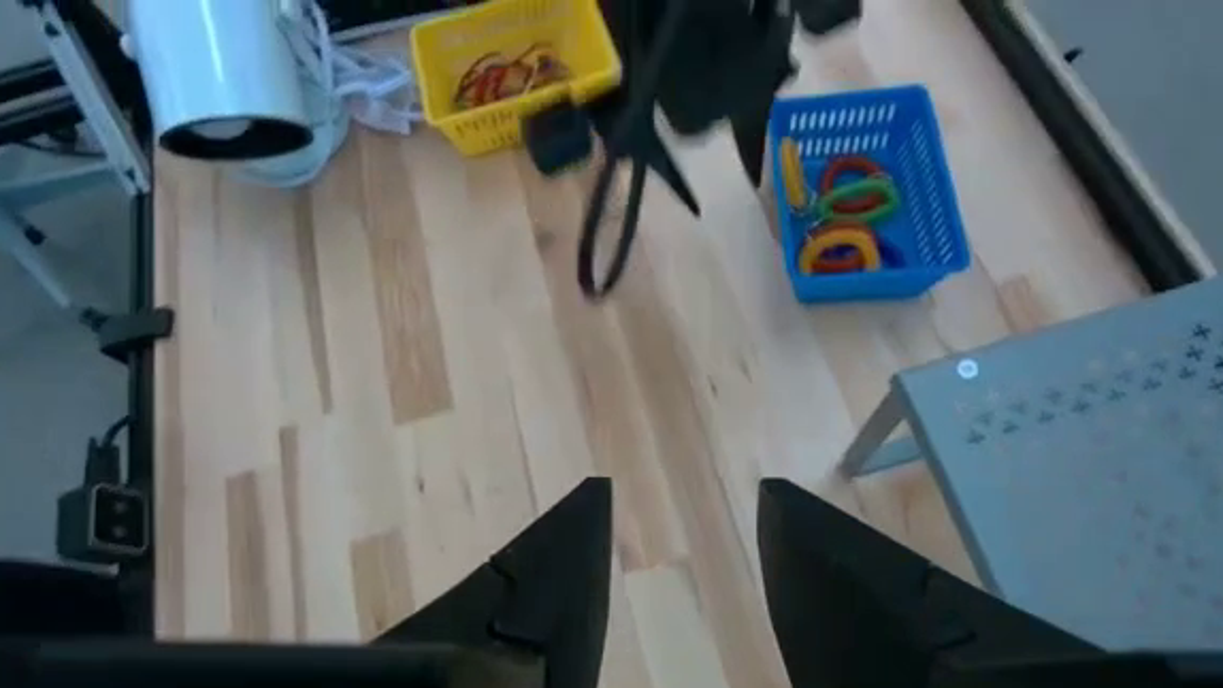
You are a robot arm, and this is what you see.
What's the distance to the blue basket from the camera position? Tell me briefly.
51.2 cm from the camera.
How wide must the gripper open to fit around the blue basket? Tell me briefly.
Looks like 11.5 cm.
